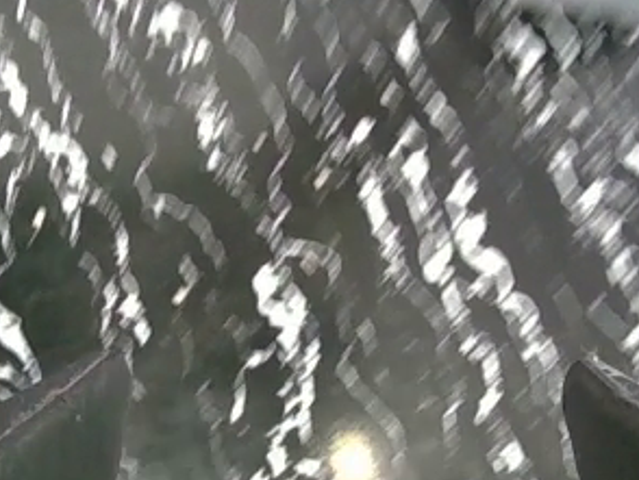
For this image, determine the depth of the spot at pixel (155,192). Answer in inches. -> 20.6
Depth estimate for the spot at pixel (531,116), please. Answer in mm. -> 704
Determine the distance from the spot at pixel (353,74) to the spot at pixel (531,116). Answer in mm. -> 168
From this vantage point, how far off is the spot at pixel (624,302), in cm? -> 66.7
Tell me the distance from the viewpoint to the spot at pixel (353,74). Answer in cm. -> 63.5
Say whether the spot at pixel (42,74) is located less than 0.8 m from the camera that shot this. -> Yes
